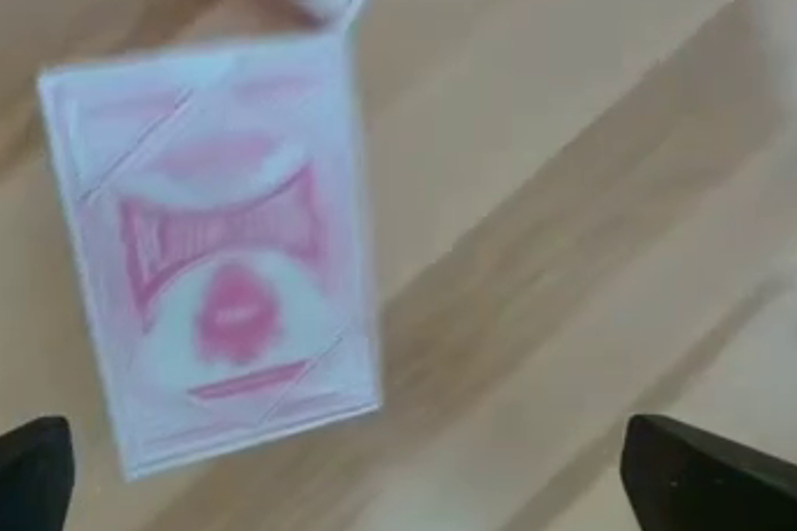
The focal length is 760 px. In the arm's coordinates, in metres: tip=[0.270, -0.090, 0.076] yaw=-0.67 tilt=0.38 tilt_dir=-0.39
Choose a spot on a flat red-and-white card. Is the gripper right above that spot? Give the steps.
Flat red-and-white card: at (213, 248)
Where the gripper would land: (229, 332)
Error right in the picture ≈ -0.003 m
Error up in the picture ≈ 0.020 m
Picture right, in the arm's axes = (cos(yaw), sin(yaw)) = (cos(-0.67), sin(-0.67)) = (0.784, -0.621)
Picture up, in the arm's axes = (-sin(yaw), cos(yaw)) = (0.621, 0.784)
Move = error right · picture right + error up · picture up = -0.003 · (0.784, -0.621) + 0.020 · (0.621, 0.784) = (0.010, 0.018) m
Target = tip + move = (0.270, -0.090) + (0.010, 0.018) = (0.280, -0.072) m
Distance to move = √(0.010² + 0.018²) = 0.021 m
Lined up (within 0.02 m)? 0.021 ≥ 0.02, so no
